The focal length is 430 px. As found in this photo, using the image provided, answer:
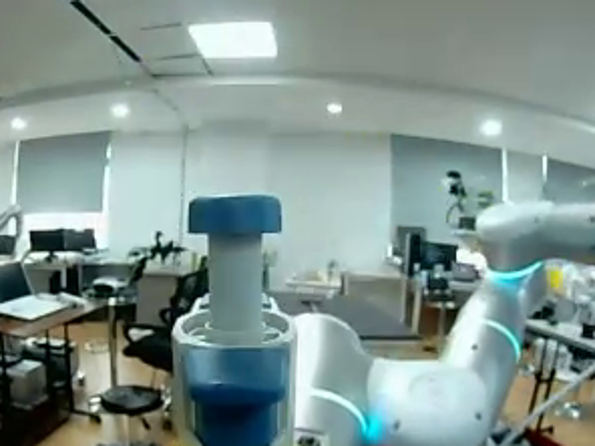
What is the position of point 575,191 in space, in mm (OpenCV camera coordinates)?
(4183, -635, 5417)

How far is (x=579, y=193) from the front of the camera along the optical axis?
5.41 m

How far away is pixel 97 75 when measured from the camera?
3527mm

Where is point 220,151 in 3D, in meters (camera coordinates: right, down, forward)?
(-0.956, -0.919, 5.319)

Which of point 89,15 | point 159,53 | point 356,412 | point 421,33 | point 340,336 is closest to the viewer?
point 356,412

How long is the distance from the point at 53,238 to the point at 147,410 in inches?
173.57

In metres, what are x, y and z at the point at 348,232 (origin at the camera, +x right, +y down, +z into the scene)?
(0.656, 0.108, 5.440)

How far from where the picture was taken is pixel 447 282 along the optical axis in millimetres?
4655

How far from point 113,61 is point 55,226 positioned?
3.10 meters

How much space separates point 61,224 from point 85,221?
15.40 inches

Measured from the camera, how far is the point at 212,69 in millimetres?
3640

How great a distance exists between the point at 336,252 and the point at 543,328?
10.982ft

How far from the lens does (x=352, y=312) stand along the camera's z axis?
7.609 feet

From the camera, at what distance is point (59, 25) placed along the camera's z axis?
94.68 inches

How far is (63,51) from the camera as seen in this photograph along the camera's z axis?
284.5cm

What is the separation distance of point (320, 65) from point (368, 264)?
9.055 ft

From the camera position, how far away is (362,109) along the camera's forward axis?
451.2 cm

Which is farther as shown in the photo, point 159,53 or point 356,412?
point 159,53

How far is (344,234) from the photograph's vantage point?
5435mm

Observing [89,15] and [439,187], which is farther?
[439,187]

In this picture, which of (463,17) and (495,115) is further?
(495,115)

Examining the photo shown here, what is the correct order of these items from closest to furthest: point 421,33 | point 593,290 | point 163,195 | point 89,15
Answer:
point 89,15
point 421,33
point 593,290
point 163,195

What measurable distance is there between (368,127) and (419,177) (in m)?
0.94
